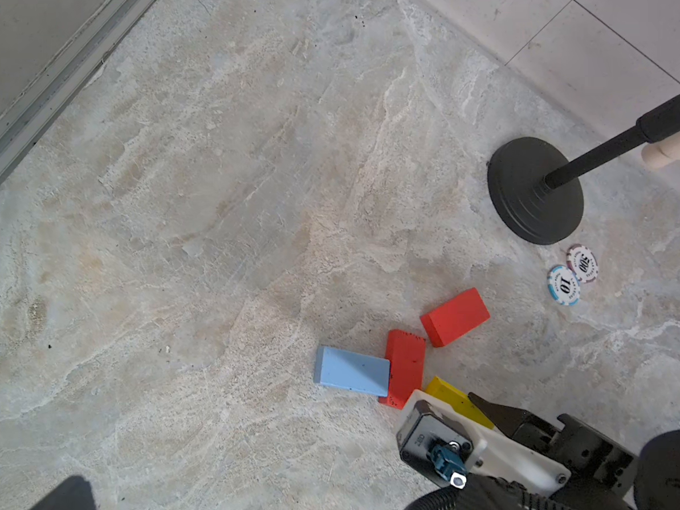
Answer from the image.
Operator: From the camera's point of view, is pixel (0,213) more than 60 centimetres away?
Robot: no
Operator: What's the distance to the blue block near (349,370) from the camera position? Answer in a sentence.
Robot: The photo places the blue block near (349,370) at a depth of 30.4 centimetres.
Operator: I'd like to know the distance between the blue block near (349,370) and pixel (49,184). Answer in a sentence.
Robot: A straight line from the blue block near (349,370) to pixel (49,184) would be 26.9 centimetres long.
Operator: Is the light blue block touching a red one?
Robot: Yes, it is.
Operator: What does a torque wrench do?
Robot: It tightens a bolt or nut to a chosen torque.
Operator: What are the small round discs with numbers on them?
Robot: They look like poker chips.
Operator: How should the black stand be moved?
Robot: Grip it firmly by the pole and keep it upright so it doesn't tip over.
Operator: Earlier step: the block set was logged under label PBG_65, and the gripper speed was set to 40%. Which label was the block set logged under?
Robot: The block set was logged under label PBG_65.
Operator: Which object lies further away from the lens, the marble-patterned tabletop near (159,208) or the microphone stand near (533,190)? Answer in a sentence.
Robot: Ranking the marble-patterned tabletop near (159,208) and the microphone stand near (533,190) by depth, the farther comes out as the microphone stand.
